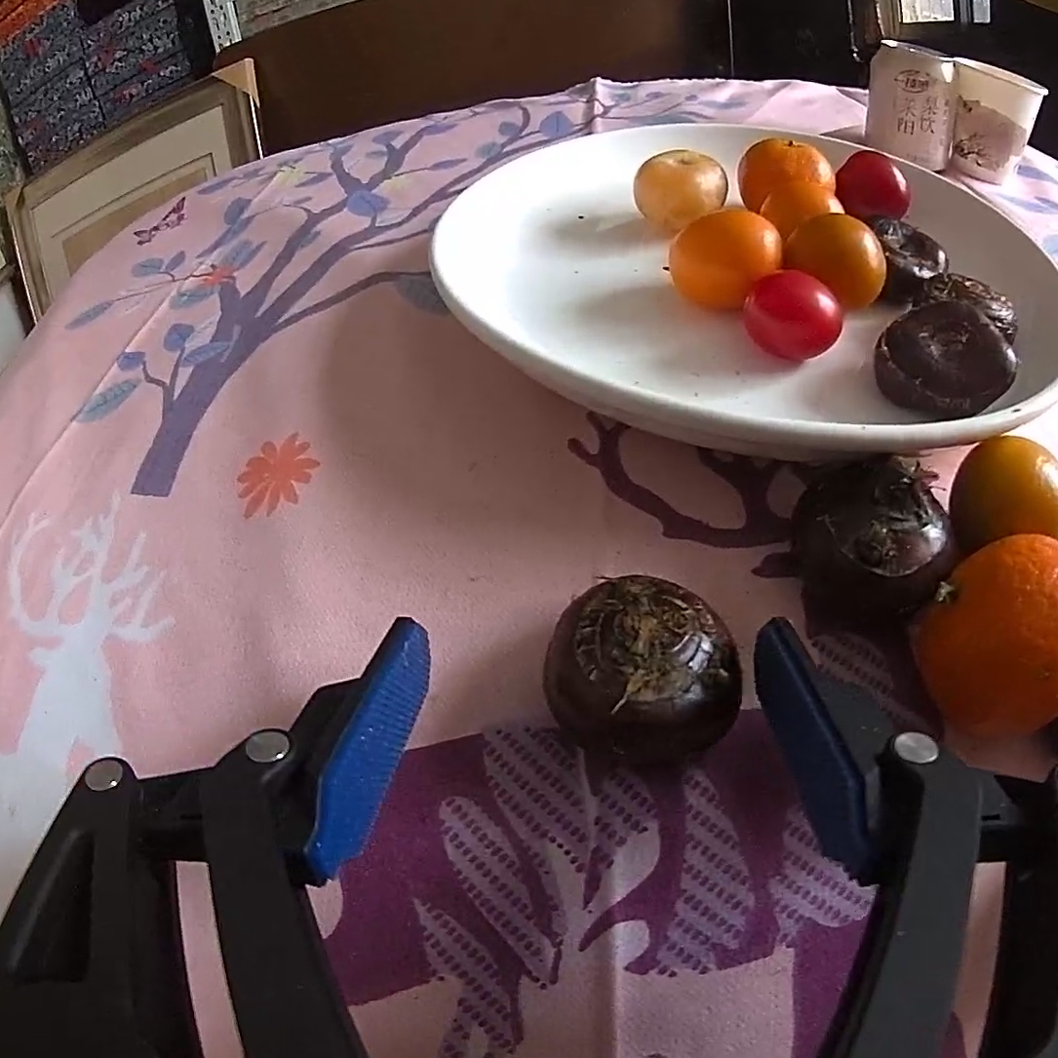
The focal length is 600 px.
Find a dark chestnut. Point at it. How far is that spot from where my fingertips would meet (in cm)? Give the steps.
Where the fingertips would meet: pixel (588, 636), depth ~ 13.1 cm
Dark chestnut: pixel (644, 680), depth ~ 10.5 cm
Forward = object depth - fingertip depth = 10.5 - 13.1 = -2.6 cm
Right of the fingertips ~ 1.0 cm
Down from the fingertips ~ 0.2 cm
Total distance = sqrt(forward**2 + right**2 + down**2) = sqrt((-2.6)**2 + 1.0**2 + 0.2**2) = 2.8 cm
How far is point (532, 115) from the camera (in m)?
0.399
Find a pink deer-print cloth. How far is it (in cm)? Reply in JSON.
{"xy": [248, 447], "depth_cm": 18.9}
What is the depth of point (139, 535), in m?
0.166
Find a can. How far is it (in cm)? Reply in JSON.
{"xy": [909, 81], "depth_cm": 28.6}
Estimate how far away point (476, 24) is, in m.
0.812
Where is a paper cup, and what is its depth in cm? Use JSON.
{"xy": [996, 103], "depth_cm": 27.5}
